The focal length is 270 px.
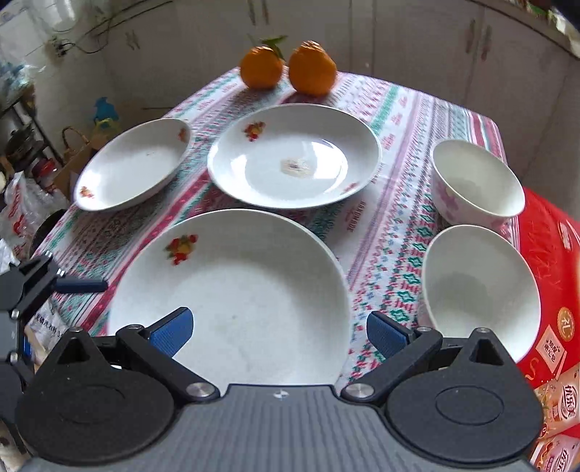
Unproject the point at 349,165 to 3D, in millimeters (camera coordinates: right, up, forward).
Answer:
(74, 92, 278)

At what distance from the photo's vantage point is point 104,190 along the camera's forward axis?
306 millimetres

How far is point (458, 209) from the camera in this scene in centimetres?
19.4

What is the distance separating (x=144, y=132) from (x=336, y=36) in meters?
0.851

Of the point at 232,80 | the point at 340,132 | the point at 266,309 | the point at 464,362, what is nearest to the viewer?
the point at 464,362

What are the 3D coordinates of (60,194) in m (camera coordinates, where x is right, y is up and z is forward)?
(-0.948, 0.240, 0.852)

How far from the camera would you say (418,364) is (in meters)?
0.071

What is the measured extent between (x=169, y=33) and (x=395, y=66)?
108.4 cm

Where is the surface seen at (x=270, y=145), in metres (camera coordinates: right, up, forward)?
(-0.013, 0.129, 0.316)

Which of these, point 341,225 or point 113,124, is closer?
point 341,225

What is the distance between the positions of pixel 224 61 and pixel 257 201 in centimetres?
117.8

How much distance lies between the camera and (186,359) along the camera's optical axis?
18.8cm

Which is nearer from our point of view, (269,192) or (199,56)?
(269,192)

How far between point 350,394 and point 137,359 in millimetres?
62

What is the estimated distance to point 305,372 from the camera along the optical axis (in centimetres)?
16.7

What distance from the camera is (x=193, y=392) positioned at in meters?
0.057

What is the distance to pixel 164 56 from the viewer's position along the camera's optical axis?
108.1 cm

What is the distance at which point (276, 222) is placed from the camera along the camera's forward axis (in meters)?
0.212

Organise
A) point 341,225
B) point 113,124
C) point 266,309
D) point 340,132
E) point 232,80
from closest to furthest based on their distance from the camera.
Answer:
point 266,309
point 341,225
point 340,132
point 232,80
point 113,124

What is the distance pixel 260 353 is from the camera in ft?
0.607

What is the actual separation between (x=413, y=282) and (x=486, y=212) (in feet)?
0.286

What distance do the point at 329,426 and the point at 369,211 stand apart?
229 mm

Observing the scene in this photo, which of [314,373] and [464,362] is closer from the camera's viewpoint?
[464,362]
